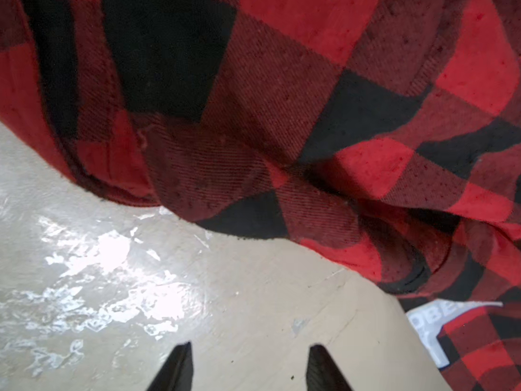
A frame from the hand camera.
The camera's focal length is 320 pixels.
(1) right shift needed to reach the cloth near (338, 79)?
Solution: yes
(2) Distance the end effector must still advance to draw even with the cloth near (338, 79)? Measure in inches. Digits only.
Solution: 1.9
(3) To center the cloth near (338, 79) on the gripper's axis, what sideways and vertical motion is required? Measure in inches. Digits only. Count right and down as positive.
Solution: [1.2, -2.7]
